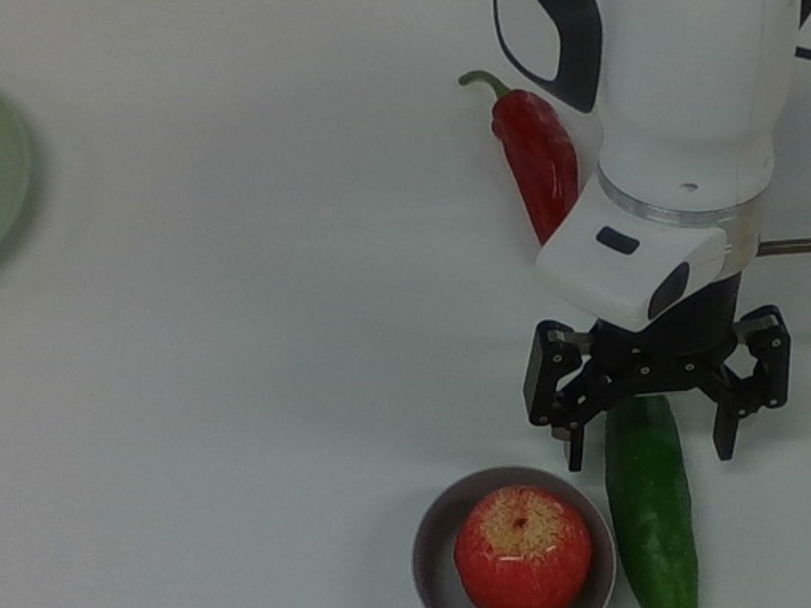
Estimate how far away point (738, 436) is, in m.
0.858
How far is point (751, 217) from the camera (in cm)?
70.3
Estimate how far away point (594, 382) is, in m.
0.818
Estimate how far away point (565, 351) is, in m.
0.794
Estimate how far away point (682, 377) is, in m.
0.811
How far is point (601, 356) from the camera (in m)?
0.791
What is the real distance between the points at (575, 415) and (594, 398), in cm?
1.8
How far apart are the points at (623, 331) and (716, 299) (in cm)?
5.3
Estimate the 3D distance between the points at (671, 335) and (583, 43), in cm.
16.4
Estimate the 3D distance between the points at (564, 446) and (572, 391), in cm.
3.4
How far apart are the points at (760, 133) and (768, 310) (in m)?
0.160
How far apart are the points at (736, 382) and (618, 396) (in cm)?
8.2
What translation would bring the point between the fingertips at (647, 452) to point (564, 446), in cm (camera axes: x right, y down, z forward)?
-5.2, -0.5, -2.4
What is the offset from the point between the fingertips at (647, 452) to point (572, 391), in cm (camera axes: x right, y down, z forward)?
-4.8, -3.7, -3.4
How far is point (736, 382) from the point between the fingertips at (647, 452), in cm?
7.1
